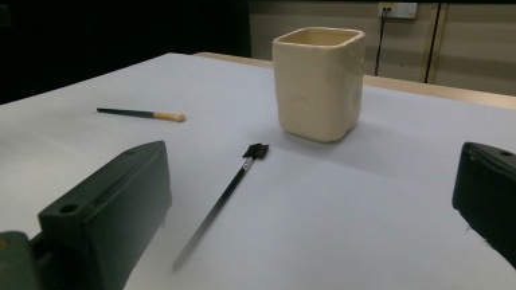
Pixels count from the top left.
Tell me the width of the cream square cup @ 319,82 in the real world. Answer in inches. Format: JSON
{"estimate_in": 3.8}
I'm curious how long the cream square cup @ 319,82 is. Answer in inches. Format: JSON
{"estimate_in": 5.4}
